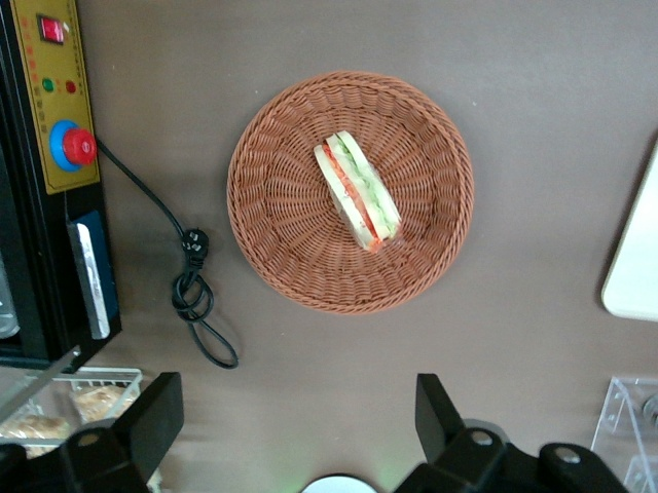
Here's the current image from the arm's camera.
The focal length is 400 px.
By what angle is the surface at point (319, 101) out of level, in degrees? 60
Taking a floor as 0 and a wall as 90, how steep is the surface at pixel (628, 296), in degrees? 1
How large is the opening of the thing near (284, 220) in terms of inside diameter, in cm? 27.2
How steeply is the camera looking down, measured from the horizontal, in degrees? 71
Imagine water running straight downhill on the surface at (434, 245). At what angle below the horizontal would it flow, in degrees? 63
